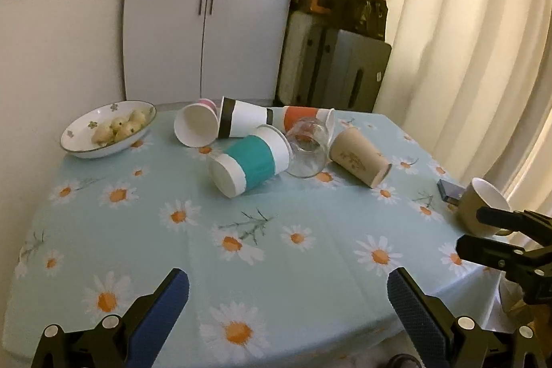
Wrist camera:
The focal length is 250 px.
| larger camera distance the tan cup located at (351, 150) or the teal-banded cup located at (260, 155) | the tan cup |
| the tan mug located at (474, 193) depth value | 31.8 centimeters |
| length of the teal-banded cup located at (260, 155) | 10.8 centimeters |
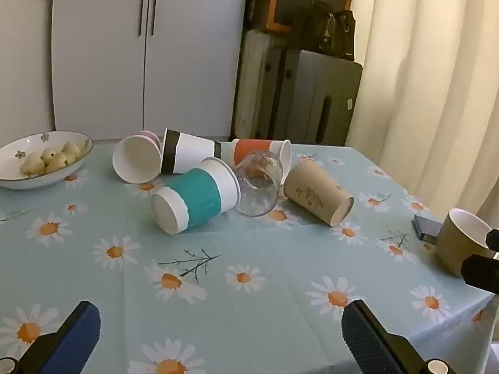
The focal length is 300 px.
| larger camera distance the tan cup located at (309, 185) or the teal-banded cup located at (206, 192) | the tan cup |
| length of the tan cup located at (309, 185) | 9.8 centimeters |
